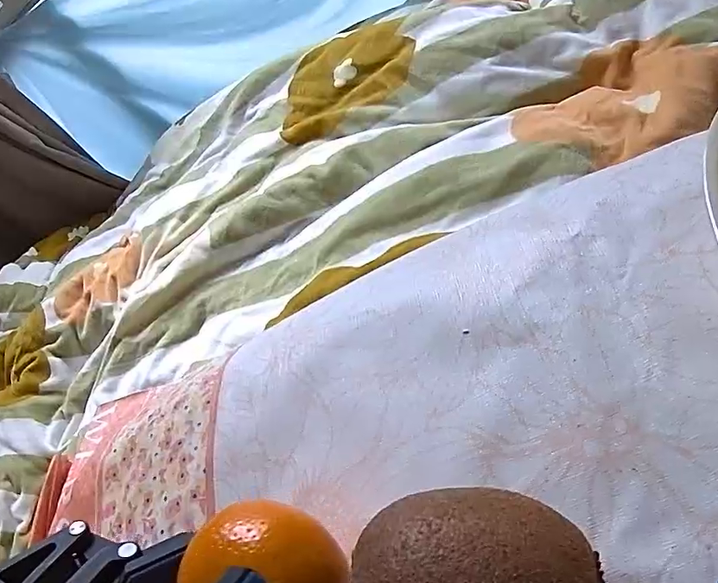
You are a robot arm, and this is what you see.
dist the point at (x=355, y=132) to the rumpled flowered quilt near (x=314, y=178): 3.6 inches
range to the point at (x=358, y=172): 25.4 inches
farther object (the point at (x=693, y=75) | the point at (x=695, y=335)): the point at (x=693, y=75)
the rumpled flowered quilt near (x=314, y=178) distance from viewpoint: 26.6 inches
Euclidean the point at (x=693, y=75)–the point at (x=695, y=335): 17.5 inches
